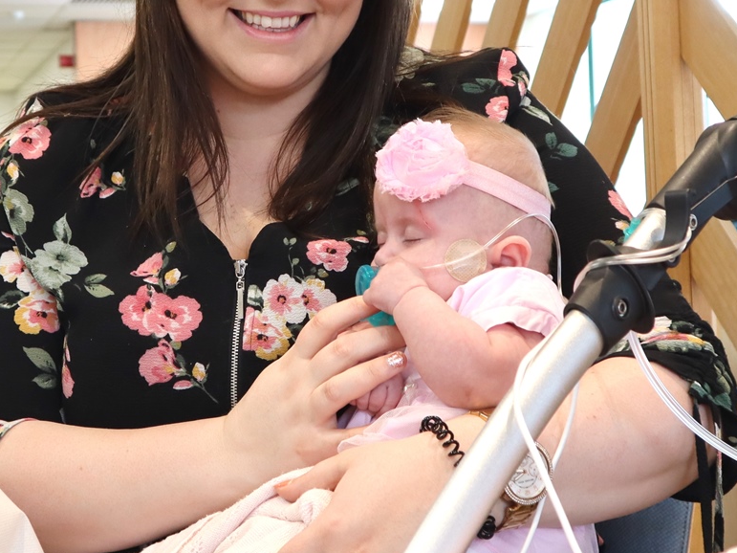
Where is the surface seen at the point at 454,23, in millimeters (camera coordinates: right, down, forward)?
(187, -556, 2668)

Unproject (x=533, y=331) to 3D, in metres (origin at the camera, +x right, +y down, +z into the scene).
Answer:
(0.15, 0.05, 1.16)

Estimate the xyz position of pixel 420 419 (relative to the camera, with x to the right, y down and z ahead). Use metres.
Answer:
(0.05, 0.13, 1.16)

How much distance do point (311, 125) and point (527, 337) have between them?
479 millimetres

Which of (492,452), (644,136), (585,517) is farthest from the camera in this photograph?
(644,136)

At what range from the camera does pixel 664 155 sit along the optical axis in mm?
1814

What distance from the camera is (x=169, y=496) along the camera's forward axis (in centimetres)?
120

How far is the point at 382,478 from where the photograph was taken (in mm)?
1026

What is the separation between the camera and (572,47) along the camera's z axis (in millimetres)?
2235

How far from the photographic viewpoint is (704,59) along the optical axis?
1760mm

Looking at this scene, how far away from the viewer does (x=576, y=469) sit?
1080mm

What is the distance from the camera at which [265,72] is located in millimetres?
1390

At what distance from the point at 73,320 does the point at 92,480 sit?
25 centimetres

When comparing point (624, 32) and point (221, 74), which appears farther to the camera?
point (624, 32)

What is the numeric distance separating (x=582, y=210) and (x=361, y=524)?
0.54 metres

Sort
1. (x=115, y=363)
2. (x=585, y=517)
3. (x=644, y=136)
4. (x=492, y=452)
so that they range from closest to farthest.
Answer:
(x=492, y=452) → (x=585, y=517) → (x=115, y=363) → (x=644, y=136)

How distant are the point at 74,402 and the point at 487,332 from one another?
537 mm

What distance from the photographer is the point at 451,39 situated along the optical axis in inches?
104

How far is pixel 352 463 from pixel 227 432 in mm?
178

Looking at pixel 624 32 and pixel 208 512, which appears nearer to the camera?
pixel 208 512

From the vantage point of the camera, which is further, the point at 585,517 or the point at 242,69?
the point at 242,69

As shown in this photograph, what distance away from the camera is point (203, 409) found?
139 centimetres

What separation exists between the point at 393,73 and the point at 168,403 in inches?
19.8
